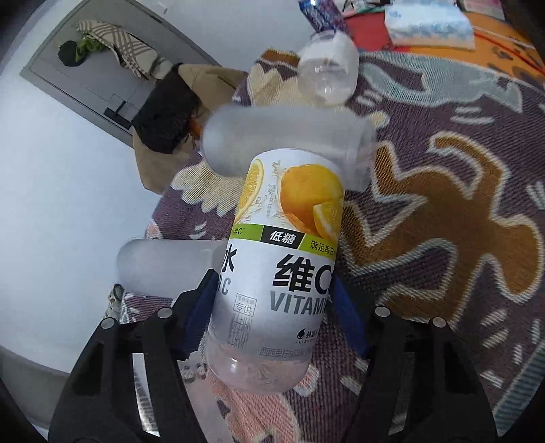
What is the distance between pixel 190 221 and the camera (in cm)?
29.3

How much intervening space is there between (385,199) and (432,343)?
111 millimetres

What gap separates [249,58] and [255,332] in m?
1.509

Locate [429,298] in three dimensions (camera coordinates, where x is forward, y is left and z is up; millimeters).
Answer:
(97, -98, -50)

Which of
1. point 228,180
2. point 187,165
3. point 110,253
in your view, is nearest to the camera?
point 228,180

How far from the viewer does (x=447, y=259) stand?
0.098m

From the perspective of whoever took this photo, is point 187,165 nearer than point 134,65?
Yes

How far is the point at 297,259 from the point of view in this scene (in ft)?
0.297

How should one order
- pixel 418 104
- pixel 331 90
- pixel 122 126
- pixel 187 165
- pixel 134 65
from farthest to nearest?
1. pixel 122 126
2. pixel 134 65
3. pixel 187 165
4. pixel 331 90
5. pixel 418 104

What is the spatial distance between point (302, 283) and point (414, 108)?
19.1 centimetres

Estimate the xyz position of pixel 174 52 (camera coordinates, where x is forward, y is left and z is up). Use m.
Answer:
(1.020, 0.702, 1.180)

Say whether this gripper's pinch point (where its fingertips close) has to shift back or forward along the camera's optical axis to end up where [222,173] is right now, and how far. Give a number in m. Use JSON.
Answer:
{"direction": "forward", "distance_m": 0.085}

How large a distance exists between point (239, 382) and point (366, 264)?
109 millimetres

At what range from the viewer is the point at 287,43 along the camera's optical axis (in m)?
0.836

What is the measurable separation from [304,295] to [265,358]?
35 millimetres

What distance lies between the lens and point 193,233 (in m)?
0.282

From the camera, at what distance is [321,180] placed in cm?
10.0

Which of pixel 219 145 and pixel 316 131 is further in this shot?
pixel 219 145

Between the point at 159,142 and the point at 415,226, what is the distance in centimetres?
81.8

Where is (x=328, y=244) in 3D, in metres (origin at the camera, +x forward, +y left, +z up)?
(0.099, -0.027, -0.013)

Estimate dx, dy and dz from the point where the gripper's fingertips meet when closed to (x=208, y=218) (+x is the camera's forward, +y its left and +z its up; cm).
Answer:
(14.1, 8.5, 3.4)

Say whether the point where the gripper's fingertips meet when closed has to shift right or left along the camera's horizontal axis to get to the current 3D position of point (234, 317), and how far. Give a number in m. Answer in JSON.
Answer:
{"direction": "left", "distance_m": 0.017}

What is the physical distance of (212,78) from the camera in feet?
1.766

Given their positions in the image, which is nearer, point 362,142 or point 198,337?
point 198,337

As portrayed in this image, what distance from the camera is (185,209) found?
29.6cm

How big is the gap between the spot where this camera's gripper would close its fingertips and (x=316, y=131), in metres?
0.103

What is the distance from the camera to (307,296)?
0.294 feet
